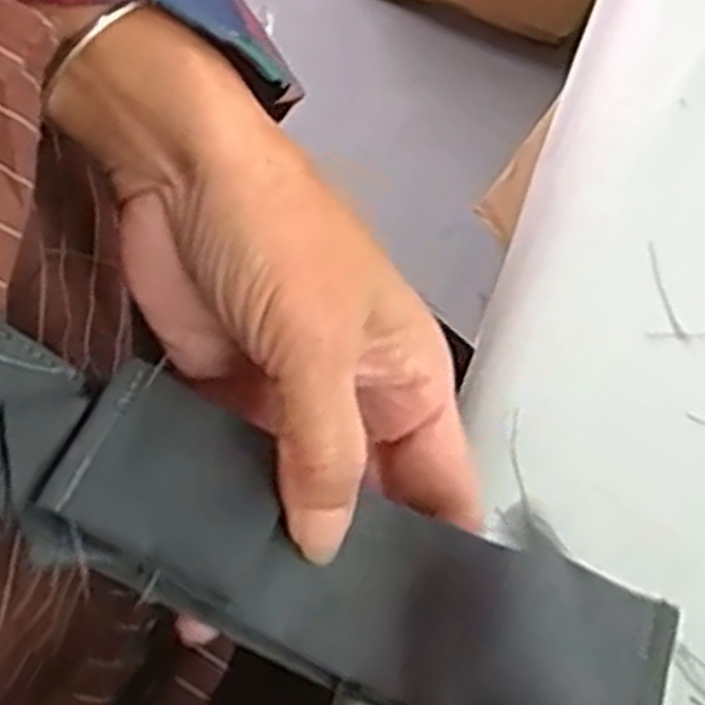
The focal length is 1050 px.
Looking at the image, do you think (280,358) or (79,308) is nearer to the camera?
(280,358)

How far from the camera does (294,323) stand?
244mm

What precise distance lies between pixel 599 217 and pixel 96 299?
0.560 ft

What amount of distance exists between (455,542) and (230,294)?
0.086 meters

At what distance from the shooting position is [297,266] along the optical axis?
0.249 meters

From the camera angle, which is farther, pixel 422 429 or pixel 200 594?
pixel 422 429

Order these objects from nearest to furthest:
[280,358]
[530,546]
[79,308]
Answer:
[280,358] → [530,546] → [79,308]

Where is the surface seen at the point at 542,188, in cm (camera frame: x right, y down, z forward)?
(6.6, -5.7, 36.7)

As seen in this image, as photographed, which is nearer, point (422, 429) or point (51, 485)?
point (51, 485)

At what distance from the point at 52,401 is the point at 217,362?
46 millimetres

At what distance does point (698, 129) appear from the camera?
0.362 m

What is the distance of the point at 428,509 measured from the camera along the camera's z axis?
283 millimetres

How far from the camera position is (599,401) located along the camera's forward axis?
345 mm

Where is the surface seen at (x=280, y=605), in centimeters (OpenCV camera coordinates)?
(-1.8, 6.0, 26.0)

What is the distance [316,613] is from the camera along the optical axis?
0.261 m

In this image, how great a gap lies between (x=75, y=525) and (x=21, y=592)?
0.200 ft

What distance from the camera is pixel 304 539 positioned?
26.4 centimetres

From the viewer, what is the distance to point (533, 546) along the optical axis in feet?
0.891

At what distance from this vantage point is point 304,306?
0.807ft

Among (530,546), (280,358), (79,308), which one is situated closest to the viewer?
(280,358)

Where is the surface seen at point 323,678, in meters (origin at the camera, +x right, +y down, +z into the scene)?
(-0.007, 0.075, 0.259)

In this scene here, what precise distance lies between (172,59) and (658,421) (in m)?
0.191
